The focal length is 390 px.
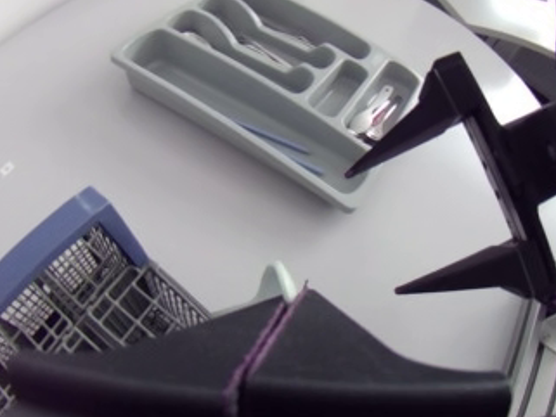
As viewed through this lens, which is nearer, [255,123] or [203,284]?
[203,284]

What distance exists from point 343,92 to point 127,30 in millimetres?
360

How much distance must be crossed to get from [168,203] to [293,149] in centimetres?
16.3

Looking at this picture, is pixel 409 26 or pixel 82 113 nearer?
pixel 82 113

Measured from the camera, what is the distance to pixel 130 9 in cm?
58.5

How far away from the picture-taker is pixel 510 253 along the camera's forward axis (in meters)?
0.195

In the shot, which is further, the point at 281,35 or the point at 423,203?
the point at 281,35

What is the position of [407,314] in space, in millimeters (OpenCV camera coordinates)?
(136, 113, 389)

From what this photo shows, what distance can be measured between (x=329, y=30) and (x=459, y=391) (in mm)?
604

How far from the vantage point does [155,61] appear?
1.663 feet

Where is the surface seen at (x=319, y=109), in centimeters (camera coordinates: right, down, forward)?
(5.4, -13.0, 50.2)

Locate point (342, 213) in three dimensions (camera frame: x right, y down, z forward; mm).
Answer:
(72, 6, 440)

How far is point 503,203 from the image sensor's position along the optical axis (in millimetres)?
216

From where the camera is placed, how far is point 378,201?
456 mm

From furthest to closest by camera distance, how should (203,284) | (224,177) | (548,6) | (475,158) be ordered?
(548,6) → (475,158) → (224,177) → (203,284)

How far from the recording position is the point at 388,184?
47.3 centimetres

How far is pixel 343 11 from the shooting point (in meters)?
0.669

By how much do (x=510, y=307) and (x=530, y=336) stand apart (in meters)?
0.062

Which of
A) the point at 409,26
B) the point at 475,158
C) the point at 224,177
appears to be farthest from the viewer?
the point at 409,26

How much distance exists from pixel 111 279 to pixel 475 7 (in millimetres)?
1006

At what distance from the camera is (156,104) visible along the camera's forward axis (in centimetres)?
48.1

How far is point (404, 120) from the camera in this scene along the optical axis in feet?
0.738

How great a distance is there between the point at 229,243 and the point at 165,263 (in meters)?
0.070
